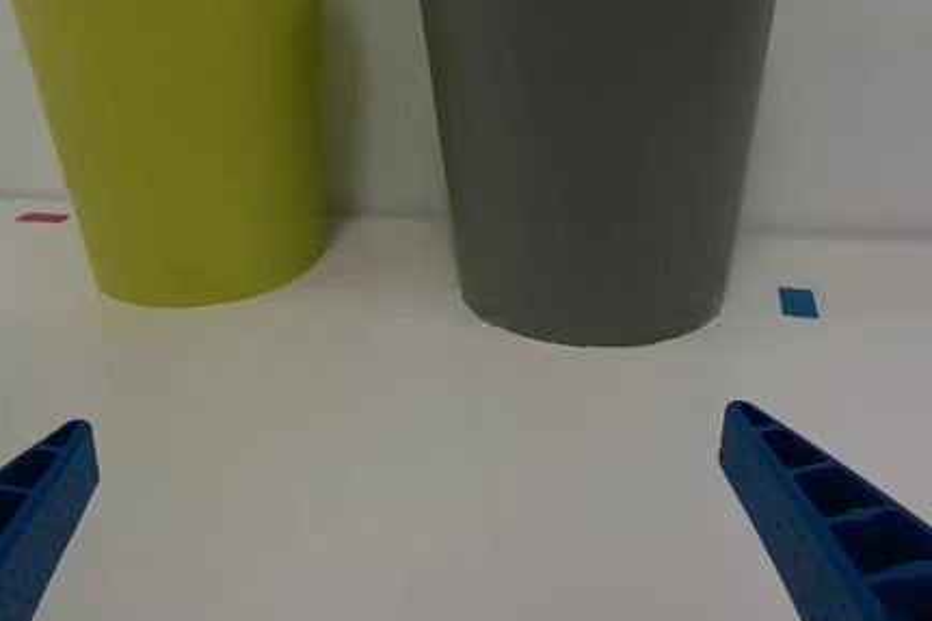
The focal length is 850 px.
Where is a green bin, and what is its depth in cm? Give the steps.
Position in the image: (176, 113)
Edge pixels: (46, 122), (322, 104)
Apparent size = √((322 - 46)² + (122 - 104)²) = 277 px
Physical size ≈ 16.7 cm
Depth = focal length · physical size / apparent size = 850 · 16.7 / 277 = 51.2 cm
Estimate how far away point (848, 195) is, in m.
0.573
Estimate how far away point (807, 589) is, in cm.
12.9
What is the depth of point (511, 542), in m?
0.316
